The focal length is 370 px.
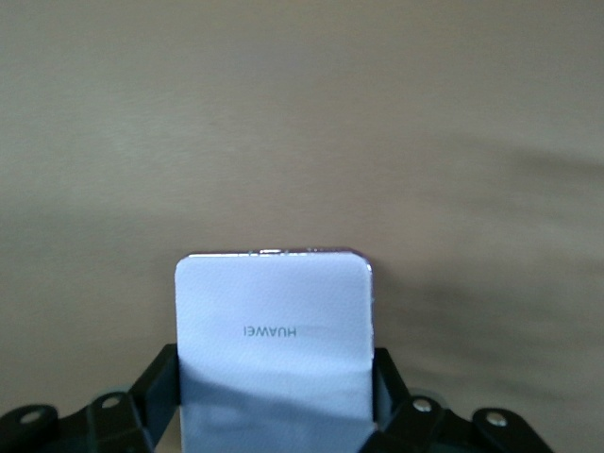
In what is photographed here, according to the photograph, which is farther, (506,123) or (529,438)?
(506,123)

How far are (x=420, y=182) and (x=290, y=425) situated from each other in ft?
0.348

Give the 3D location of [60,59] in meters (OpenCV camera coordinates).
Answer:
(-0.106, -0.073, 0.157)

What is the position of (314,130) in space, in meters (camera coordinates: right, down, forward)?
(0.004, -0.041, 0.153)

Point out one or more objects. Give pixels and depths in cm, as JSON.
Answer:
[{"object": "phone", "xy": [275, 401], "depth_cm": 12.9}]

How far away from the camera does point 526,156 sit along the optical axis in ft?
0.491

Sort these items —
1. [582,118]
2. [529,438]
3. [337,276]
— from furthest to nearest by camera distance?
[582,118] > [337,276] > [529,438]

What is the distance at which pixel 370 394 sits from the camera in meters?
0.128

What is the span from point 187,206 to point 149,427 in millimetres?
84

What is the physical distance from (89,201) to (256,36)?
3.97 inches

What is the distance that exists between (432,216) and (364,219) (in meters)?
0.028

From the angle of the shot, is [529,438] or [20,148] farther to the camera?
[20,148]

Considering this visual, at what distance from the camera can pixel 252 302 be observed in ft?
0.426

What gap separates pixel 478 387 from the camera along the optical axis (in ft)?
0.500

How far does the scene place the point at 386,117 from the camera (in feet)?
0.497

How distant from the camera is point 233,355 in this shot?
0.130m

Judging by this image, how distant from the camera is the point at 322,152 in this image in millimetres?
153

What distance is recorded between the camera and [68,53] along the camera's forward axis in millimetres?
157
